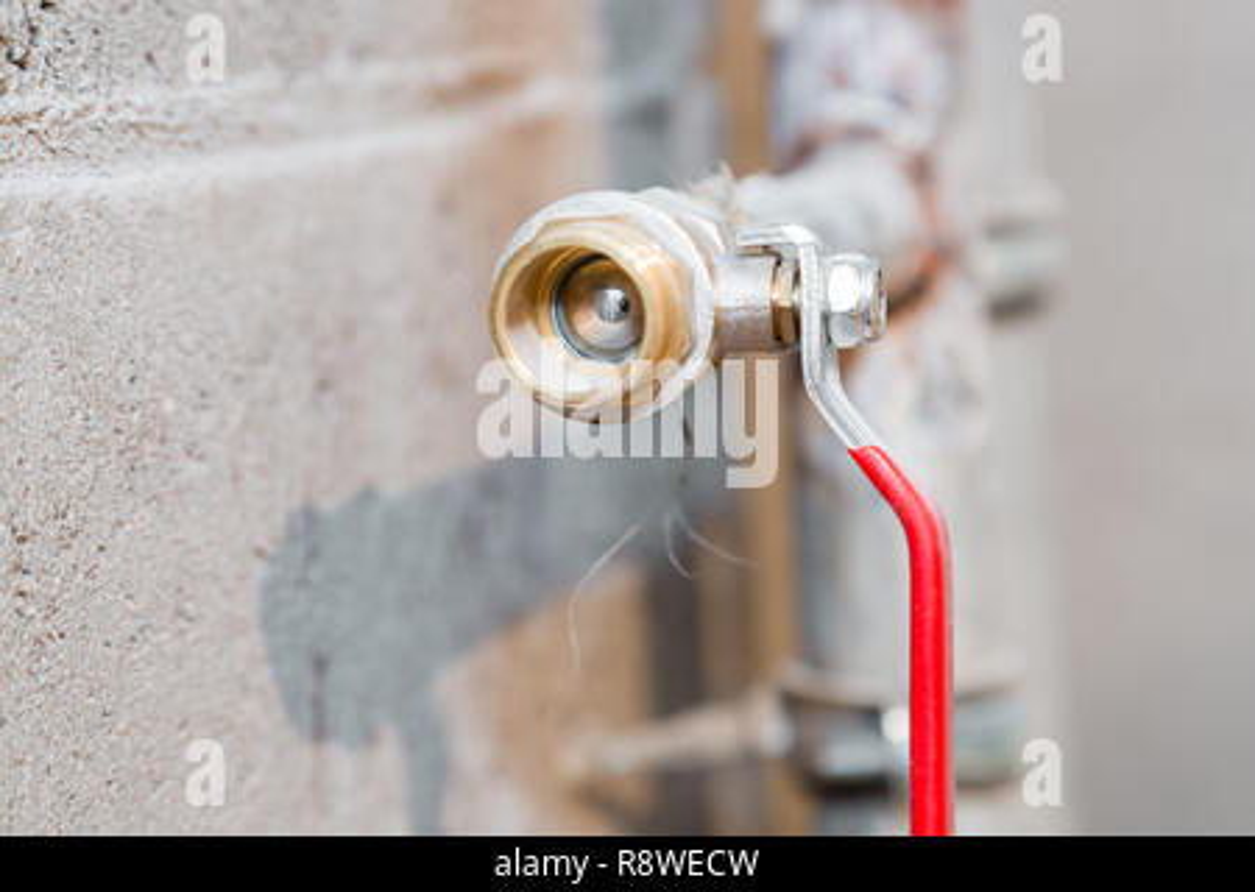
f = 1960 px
<question>Between the spot at (369, 182) and the bolt head, which is further from where the shot was taken?
A. the bolt head
B. the spot at (369, 182)</question>
<answer>B. the spot at (369, 182)</answer>
<question>For this image, determine the depth of the brass fitting.
A. 0.275 metres
B. 0.139 metres</question>
<answer>A. 0.275 metres</answer>
<question>The spot at (165, 243) closer than the red lever?
A. Yes
B. No</question>
<answer>B. No</answer>
<question>the depth at the spot at (285, 9)?
A. 0.850 metres
B. 1.308 metres
C. 0.552 metres
D. 0.358 metres</question>
<answer>D. 0.358 metres</answer>
<question>distance from camera to the spot at (651, 235)?
A. 0.585 metres
B. 0.126 metres
C. 0.272 metres
D. 1.260 metres</question>
<answer>C. 0.272 metres</answer>
<question>How far are the bolt head at (854, 299) and the red lever at (924, 642) from each other?
A. 0.051 metres
B. 0.105 metres</question>
<answer>A. 0.051 metres</answer>
